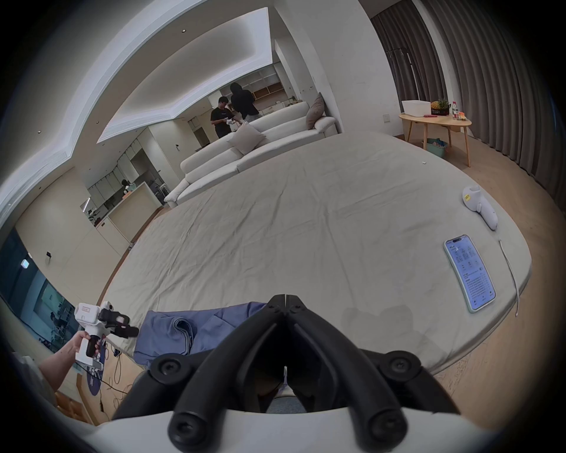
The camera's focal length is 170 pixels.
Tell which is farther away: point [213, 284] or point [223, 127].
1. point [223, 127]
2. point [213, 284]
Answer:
1.
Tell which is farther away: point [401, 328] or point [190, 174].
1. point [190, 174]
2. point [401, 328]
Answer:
1.
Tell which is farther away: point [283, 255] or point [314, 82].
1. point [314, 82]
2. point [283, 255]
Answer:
1.
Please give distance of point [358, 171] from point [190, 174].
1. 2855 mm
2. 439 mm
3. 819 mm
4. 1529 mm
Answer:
1.
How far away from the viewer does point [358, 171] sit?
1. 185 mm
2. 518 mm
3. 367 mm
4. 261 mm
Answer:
2.
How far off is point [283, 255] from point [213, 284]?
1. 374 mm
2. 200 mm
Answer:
2.
